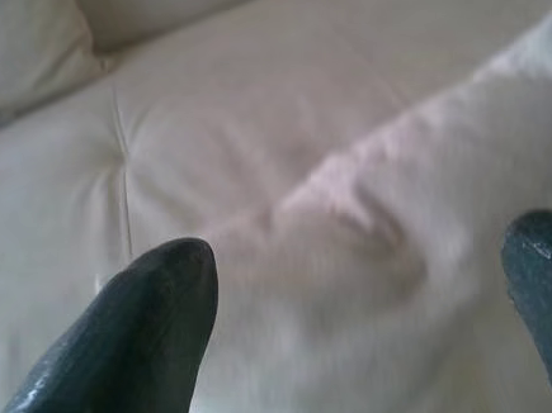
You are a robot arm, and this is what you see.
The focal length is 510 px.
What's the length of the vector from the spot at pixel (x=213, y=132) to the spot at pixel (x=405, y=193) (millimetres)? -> Roughly 343 millimetres.
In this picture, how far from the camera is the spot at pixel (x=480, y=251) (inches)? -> I'd estimate 8 inches.
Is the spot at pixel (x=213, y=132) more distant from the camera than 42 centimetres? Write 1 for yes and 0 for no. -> 1
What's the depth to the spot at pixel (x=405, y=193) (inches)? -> Its depth is about 9 inches.
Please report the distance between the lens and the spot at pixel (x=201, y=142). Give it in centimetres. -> The depth is 53 centimetres.
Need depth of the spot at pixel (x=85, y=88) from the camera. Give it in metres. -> 0.73 metres or so.
